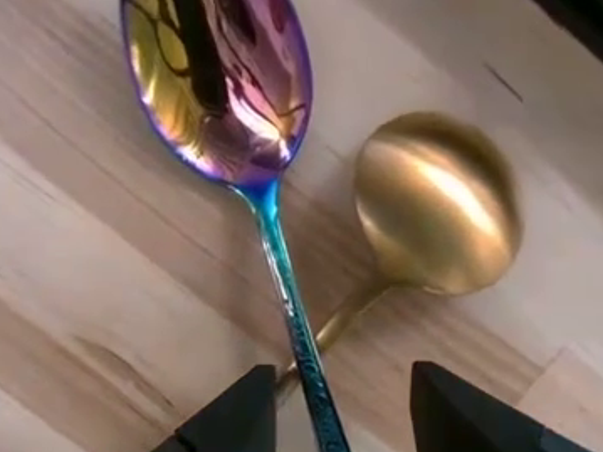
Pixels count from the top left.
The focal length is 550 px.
how much sideways and how much vertical for the gripper to target the iridescent purple spoon located at (225, 74)
Report lengths in millimeters. -> left: 24 millimetres; up: 58 millimetres
how much sideways and how much vertical for the gripper to target the gold spoon located at (435, 199)
Report lengths in millimeters. -> right: 19 millimetres; up: 34 millimetres
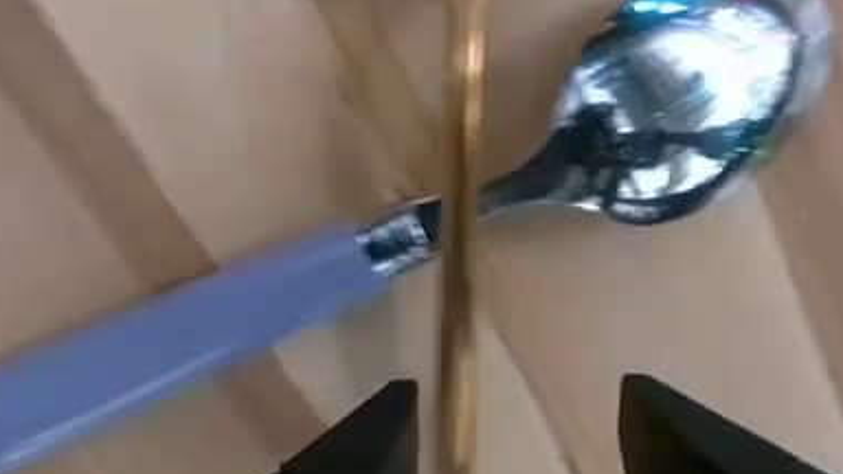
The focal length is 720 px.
how much sideways and how much vertical for the gripper to target the lavender handle located at (159, 354)
Report lengths in millimeters. -> left: 58 millimetres; up: 5 millimetres
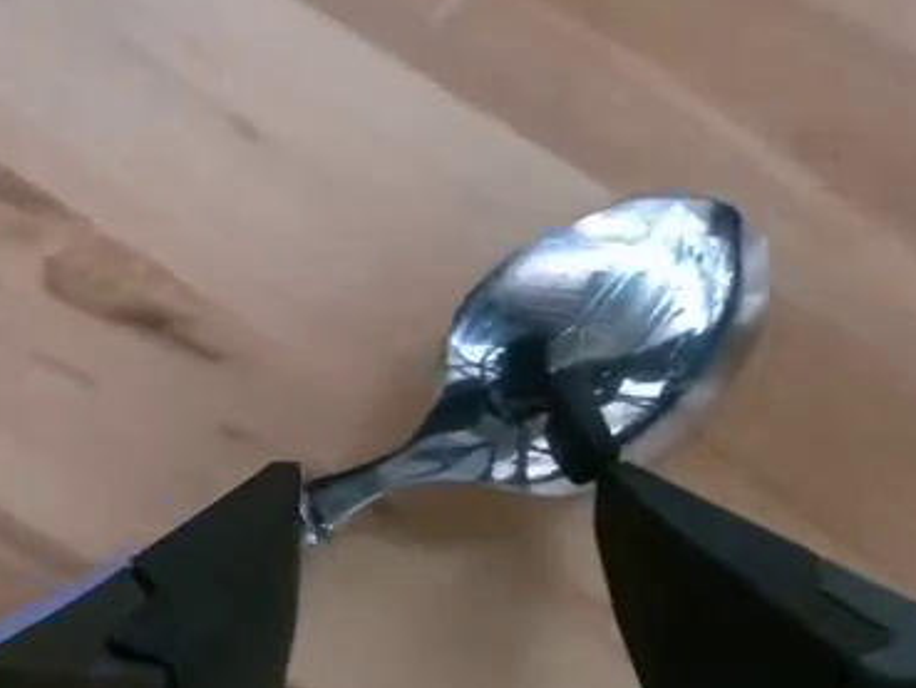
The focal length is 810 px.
how much sideways and how much vertical for the gripper to target the silver spoon located at (609, 344)
Report lengths in millimeters. -> right: 19 millimetres; up: 20 millimetres
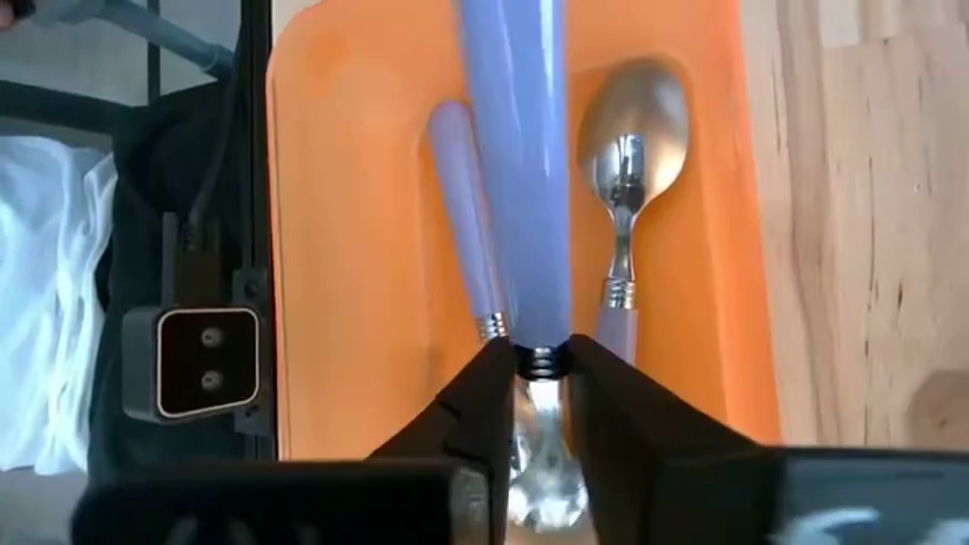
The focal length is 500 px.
how much sideways and how much vertical for the gripper to target the lavender-handled spoon located at (515, 182)
Report lengths in millimeters. -> left: 7 millimetres; up: 41 millimetres
